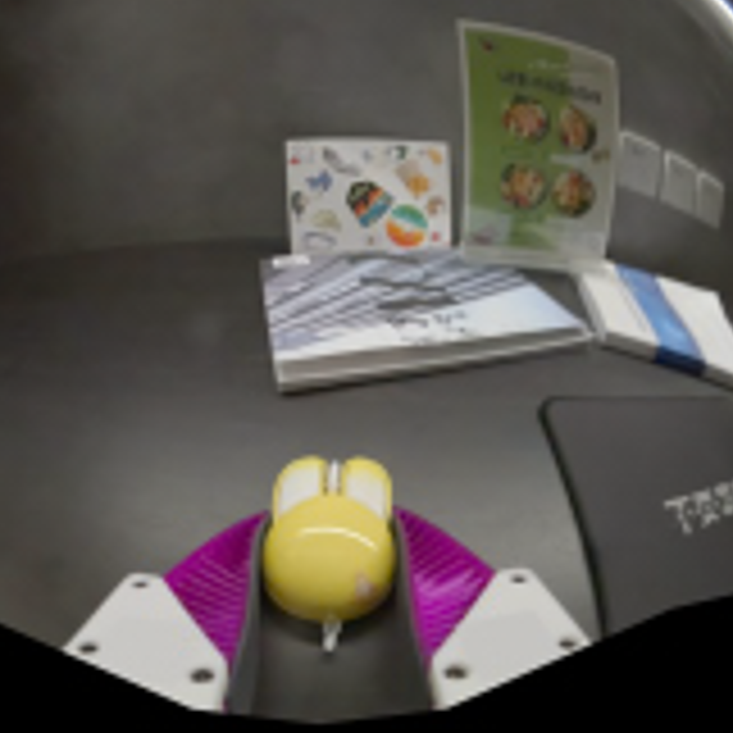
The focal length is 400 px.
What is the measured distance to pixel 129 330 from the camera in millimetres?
343

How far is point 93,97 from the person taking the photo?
0.39m

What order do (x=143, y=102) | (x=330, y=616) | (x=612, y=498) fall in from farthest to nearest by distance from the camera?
1. (x=143, y=102)
2. (x=612, y=498)
3. (x=330, y=616)

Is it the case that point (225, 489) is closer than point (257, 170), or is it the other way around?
point (225, 489)

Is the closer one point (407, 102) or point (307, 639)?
point (307, 639)

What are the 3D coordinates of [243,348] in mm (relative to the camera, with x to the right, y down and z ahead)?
(-104, -16, 327)

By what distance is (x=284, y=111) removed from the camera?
0.44 m

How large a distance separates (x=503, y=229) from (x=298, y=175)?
26.4 centimetres

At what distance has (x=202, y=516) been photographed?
197 mm

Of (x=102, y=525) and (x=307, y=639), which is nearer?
(x=307, y=639)

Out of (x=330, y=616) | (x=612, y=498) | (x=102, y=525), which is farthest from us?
(x=612, y=498)

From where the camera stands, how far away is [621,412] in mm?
279

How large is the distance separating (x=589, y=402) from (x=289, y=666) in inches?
11.05

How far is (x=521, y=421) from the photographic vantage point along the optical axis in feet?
0.91

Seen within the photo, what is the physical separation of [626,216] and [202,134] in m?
0.65

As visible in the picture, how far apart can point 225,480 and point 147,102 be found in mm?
539

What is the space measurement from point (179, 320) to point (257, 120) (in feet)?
0.99

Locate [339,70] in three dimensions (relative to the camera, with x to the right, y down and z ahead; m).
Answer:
(-0.022, -0.380, 0.407)

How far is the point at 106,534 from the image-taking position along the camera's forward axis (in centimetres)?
17.5

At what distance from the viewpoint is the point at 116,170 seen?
470 mm

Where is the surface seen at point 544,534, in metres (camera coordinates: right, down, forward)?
(0.106, 0.096, 0.200)

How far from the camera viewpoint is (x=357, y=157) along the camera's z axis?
451 mm

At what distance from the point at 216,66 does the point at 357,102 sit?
0.663 feet
